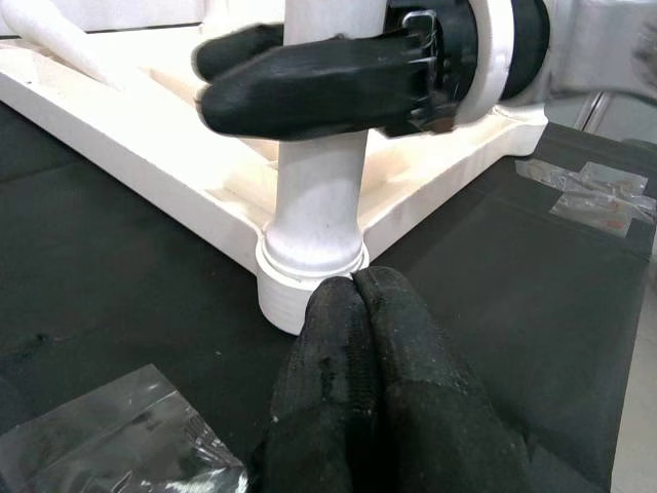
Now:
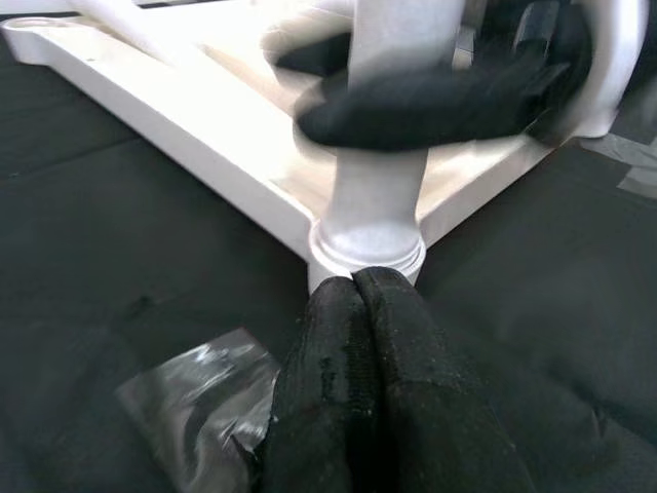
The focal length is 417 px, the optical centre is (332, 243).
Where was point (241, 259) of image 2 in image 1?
[159, 290]
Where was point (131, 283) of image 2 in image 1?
[29, 320]
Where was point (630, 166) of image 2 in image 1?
[561, 192]
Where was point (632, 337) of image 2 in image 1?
[561, 359]
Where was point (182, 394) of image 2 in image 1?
[70, 446]
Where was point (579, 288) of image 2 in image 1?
[510, 310]
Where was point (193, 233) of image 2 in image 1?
[108, 263]
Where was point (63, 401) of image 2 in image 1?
out of view
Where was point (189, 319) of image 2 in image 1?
[91, 358]
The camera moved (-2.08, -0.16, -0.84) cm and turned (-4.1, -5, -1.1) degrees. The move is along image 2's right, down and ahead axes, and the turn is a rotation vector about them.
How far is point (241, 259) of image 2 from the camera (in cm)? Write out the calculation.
In image 1: (159, 290)
Lens distortion: small
With the camera's turn undone = (159, 290) rotated by (4.1, 5, 1.1) degrees = (200, 256)
Shift in x = 200 - 241 = -41 px
Pixels from centre = 200 - 332 = -132 px
Depth = (focal length * move right - pixels from centre * move ahead) / shift = (417 * (-2.08) - (-132) * (-0.84)) / (-41) = (-867.36 - 110.88) / (-41) = -978.24 / (-41) = 23.9 cm
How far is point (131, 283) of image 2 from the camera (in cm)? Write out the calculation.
In image 1: (29, 320)
Lens distortion: small
With the camera's turn undone = (29, 320) rotated by (4.1, 5, 1.1) degrees = (83, 281)
Shift in x = 83 - 131 = -48 px
Pixels from centre = 83 - 332 = -249 px
Depth = (focal length * move right - pixels from centre * move ahead) / shift = (417 * (-2.08) - (-249) * (-0.84)) / (-48) = (-867.36 - 209.16) / (-48) = -1076.52 / (-48) = 22.4 cm
